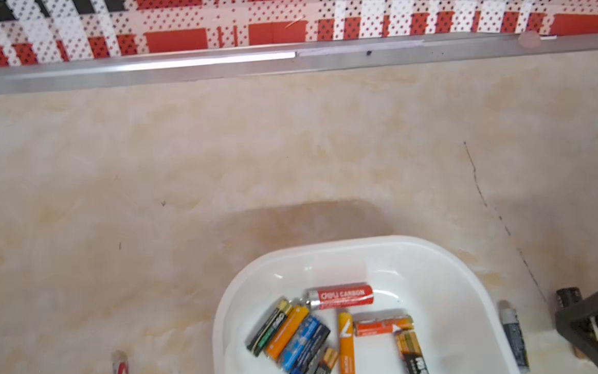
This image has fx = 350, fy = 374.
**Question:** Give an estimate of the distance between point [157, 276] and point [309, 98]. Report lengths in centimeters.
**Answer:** 22.5 centimeters

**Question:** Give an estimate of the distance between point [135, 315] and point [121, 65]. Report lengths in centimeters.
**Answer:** 27.8 centimeters

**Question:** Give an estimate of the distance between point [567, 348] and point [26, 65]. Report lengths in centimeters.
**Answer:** 58.0 centimeters

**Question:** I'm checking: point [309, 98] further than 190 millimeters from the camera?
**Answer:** Yes

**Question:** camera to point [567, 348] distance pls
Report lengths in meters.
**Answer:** 0.278 meters

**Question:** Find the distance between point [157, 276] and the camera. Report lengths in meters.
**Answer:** 0.261 meters

